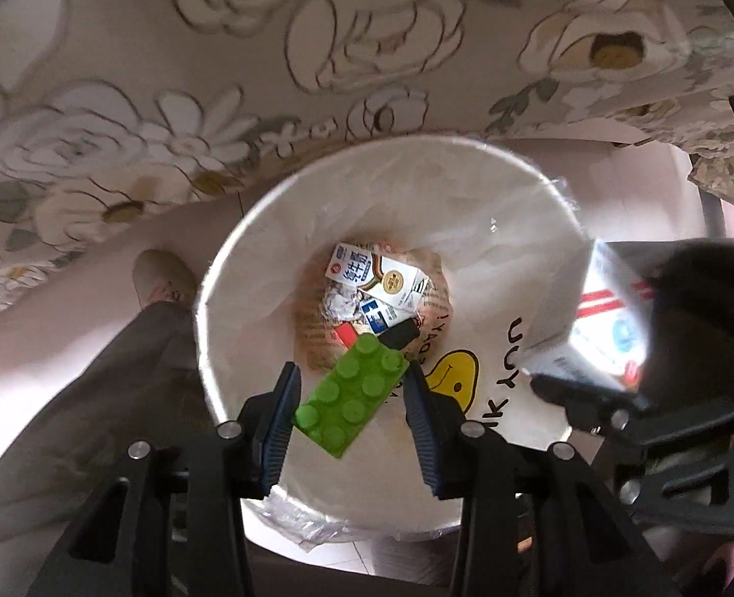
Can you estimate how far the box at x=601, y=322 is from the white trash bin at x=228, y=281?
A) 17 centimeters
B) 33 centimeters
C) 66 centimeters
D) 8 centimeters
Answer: A
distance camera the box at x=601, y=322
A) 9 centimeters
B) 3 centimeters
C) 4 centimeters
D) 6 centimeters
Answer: A
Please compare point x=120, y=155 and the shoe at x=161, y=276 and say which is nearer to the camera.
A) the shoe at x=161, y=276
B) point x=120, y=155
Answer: B
